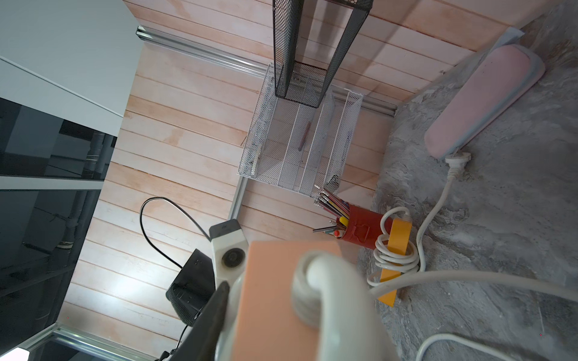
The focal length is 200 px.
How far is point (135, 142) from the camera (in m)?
0.75
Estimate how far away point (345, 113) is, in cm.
63.1
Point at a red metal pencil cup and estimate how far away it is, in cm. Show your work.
Position in the image: (364, 229)
Edges: (357, 244), (368, 210)
Size in pixels = √((368 − 357)² + (244 − 210)²) = 36 px
Actual size ≈ 8.4 cm
Depth = focal length × actual size ÷ size in pixels = 200 × 8.4 ÷ 36 = 46.7 cm
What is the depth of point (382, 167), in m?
0.64
